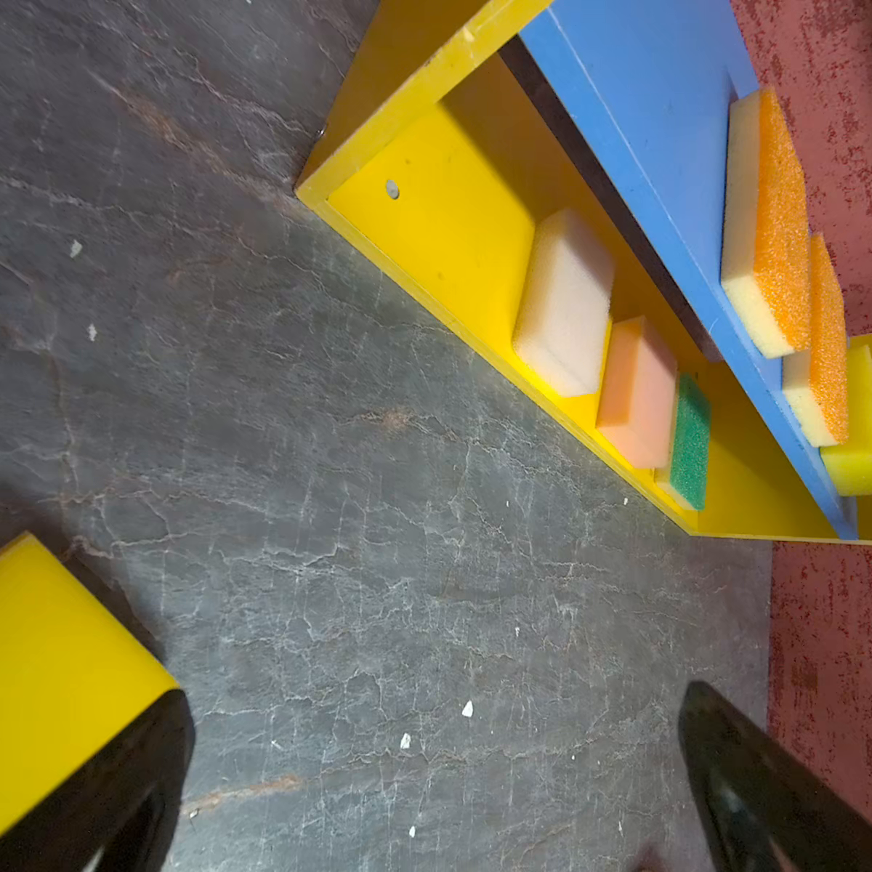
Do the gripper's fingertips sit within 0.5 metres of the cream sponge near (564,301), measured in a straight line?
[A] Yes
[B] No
[A] Yes
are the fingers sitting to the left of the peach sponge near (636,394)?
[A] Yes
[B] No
[A] Yes
